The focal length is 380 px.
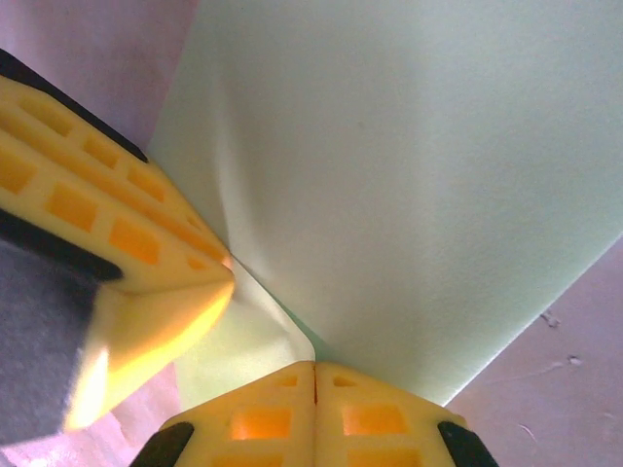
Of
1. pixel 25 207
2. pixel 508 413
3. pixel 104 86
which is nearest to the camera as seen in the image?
pixel 25 207

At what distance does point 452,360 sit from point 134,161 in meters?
0.09

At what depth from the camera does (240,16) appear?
85 millimetres

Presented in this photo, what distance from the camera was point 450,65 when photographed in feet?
0.23

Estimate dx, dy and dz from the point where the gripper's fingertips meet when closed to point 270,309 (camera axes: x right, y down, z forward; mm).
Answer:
(-11, -17, 3)

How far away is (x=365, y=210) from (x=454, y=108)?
0.085 ft

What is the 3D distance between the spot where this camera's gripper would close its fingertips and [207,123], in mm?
69

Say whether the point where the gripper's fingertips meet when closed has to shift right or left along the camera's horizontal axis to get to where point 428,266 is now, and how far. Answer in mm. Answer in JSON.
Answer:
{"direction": "right", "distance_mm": 23}

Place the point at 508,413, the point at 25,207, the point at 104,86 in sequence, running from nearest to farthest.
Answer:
the point at 25,207 < the point at 508,413 < the point at 104,86

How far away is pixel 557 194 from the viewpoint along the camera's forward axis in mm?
65

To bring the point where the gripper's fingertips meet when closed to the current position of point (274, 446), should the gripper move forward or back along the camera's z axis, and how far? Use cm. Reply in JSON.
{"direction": "back", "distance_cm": 3.5}

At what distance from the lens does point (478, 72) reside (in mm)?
67

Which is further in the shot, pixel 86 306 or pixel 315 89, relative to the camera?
pixel 315 89

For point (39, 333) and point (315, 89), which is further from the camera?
point (315, 89)

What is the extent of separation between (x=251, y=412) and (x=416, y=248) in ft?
0.15

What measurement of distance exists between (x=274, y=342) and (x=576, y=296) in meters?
0.07

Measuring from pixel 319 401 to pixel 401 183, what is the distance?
0.04 meters

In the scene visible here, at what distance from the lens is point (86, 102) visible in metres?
0.11

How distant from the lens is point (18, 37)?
12.1 centimetres

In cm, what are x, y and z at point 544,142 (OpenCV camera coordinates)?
(4.0, -1.6, 6.5)

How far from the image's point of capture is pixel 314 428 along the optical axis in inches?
2.44

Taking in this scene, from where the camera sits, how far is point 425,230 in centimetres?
7.6

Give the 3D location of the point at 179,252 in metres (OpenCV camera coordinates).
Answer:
(-0.027, 0.003, 0.080)

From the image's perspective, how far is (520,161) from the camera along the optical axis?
0.07 metres

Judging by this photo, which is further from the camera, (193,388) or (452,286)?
(193,388)

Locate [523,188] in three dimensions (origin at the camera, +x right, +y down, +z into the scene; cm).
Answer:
(3.7, -0.9, 6.7)

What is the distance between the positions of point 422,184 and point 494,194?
1.3cm
